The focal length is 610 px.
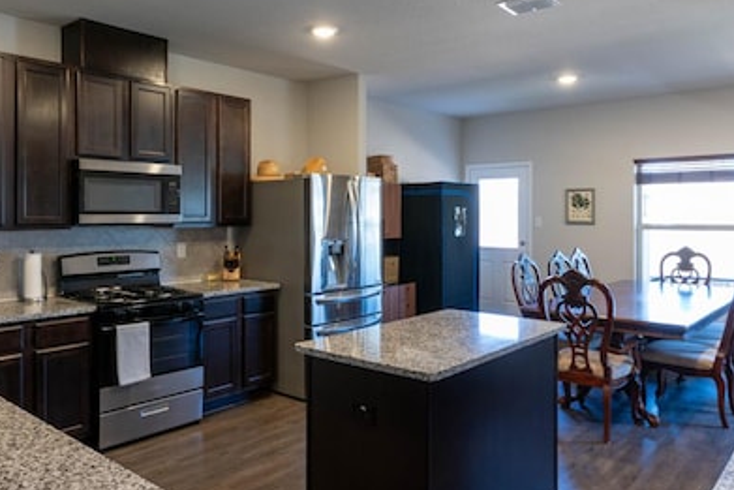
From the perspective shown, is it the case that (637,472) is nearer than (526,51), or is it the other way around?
(637,472)

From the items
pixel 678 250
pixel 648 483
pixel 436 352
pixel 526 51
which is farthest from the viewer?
pixel 678 250

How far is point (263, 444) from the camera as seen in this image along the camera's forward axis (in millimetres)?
3698

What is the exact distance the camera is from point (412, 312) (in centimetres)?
574

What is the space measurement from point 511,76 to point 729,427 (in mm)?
3131

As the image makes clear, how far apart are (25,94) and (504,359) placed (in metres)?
2.91

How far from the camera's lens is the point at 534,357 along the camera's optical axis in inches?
106

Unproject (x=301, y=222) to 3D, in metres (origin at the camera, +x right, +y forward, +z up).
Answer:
(-0.49, 4.43, 0.17)

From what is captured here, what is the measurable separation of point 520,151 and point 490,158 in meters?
0.39

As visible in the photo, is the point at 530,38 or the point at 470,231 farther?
the point at 470,231

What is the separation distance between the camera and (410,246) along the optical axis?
6.07 meters

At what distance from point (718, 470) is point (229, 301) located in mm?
3043

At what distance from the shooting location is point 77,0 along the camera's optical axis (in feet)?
10.8

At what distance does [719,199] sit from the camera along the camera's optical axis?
243 inches

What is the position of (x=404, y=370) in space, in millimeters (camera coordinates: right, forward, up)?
(119, 2088, -416)

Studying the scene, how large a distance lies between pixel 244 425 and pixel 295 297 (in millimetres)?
962

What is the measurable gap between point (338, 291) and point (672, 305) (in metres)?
2.35

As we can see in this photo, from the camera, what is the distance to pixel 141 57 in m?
3.97

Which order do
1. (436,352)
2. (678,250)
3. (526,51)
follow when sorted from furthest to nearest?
(678,250)
(526,51)
(436,352)

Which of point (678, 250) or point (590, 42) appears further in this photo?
point (678, 250)

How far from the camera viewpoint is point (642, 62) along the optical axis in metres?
5.03

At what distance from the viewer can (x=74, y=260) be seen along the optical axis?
12.7 ft

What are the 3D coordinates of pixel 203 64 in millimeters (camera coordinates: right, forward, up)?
(-1307, 4724, 1440)
